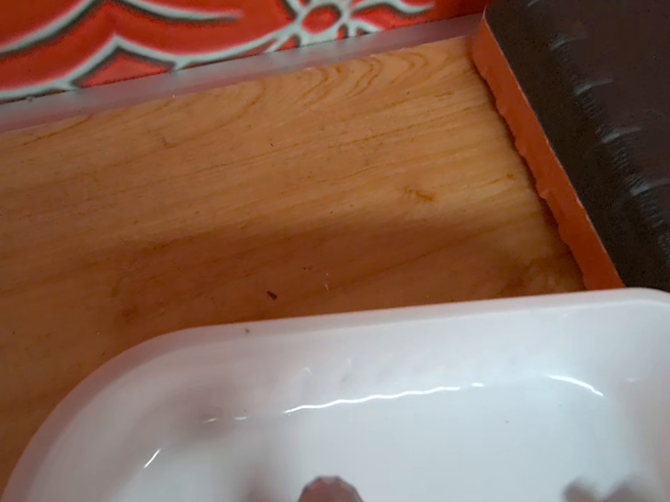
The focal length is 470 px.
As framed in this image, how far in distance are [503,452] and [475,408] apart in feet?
0.066

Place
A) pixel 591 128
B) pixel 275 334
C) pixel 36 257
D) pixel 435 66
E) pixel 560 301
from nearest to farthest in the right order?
pixel 275 334, pixel 560 301, pixel 36 257, pixel 591 128, pixel 435 66

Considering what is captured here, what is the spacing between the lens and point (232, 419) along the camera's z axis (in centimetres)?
17.8

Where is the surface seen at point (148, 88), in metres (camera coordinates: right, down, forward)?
(-0.101, -0.082, 0.259)

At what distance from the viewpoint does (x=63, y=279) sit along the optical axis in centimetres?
19.5

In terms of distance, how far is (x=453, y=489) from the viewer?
0.614 ft

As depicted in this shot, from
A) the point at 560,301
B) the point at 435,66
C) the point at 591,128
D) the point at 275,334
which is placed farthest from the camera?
the point at 435,66

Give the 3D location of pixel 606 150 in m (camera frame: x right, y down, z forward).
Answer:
(0.122, -0.042, 0.217)

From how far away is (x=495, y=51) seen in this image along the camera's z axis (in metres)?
0.268

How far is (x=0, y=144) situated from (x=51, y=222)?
4.5 cm

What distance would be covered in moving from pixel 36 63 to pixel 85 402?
185mm

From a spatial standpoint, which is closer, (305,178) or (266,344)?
(266,344)

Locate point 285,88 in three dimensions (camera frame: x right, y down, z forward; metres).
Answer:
(-0.027, -0.081, 0.259)

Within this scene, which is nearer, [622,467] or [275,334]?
[275,334]

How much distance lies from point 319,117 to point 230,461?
0.164m

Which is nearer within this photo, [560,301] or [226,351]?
[226,351]

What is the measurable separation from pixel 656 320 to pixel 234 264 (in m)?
0.167

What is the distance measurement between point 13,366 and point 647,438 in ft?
0.845

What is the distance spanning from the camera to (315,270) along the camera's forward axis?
0.219 metres

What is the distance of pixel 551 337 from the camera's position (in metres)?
0.179

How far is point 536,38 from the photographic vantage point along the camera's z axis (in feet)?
0.794

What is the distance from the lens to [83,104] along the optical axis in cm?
24.6

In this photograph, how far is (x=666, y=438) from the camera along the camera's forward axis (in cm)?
19.4
